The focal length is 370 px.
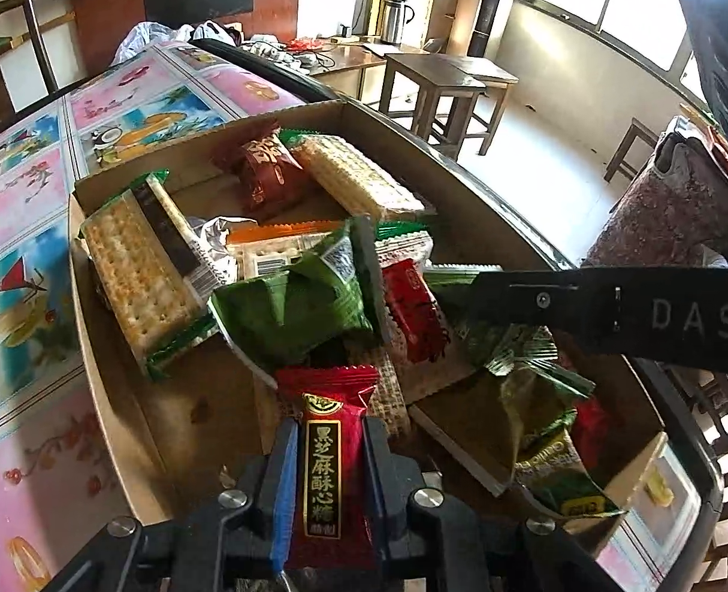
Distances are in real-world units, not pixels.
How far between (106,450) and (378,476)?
128 millimetres

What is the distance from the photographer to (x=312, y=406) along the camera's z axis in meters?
0.11

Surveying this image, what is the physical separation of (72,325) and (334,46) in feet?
6.80

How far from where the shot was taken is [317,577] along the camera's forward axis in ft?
0.30

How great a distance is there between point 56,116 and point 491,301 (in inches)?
20.41

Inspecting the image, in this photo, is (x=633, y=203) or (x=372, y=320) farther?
(x=633, y=203)

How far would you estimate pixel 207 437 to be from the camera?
0.14m

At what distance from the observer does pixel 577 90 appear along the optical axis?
209.4 centimetres

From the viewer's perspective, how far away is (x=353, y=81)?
62.76 inches

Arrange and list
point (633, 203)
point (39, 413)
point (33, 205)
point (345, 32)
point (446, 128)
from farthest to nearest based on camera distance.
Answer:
point (345, 32) > point (446, 128) > point (633, 203) > point (33, 205) > point (39, 413)

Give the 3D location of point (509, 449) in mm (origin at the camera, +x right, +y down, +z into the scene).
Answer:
(56, 56, 122)

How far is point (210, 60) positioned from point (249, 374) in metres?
0.41

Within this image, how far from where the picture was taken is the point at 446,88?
1192mm

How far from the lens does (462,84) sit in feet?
4.04

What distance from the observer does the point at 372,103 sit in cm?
176.7

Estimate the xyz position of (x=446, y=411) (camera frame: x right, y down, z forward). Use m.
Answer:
(0.033, 0.045, 0.138)

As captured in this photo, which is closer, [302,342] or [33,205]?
[302,342]

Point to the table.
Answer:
(3, 287)
